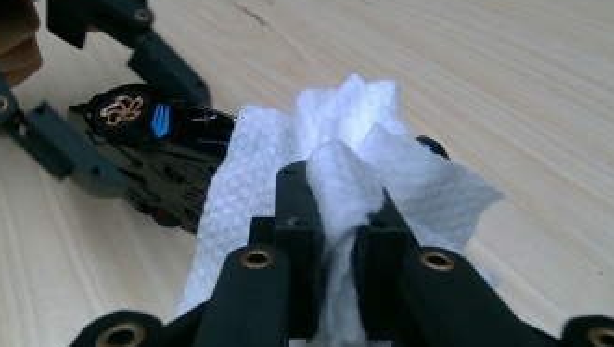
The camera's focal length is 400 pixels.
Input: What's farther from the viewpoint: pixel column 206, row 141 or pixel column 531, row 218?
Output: pixel column 531, row 218
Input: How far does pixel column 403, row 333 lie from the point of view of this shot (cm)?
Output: approx. 6.7 centimeters
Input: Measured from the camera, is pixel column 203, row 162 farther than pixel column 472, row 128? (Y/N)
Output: N
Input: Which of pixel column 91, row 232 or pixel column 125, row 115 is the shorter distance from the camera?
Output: pixel column 125, row 115
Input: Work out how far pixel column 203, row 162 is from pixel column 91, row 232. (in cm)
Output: approx. 9.6 centimeters
